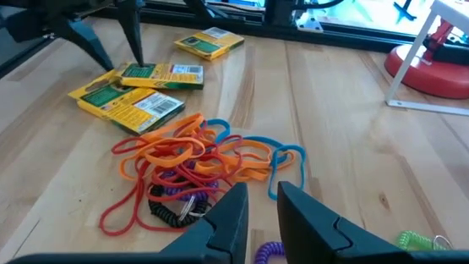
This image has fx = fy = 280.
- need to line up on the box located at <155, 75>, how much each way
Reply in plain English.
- That's 11.9 centimetres to the left and 2.3 centimetres up.
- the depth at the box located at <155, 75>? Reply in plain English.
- The depth is 34.6 centimetres.
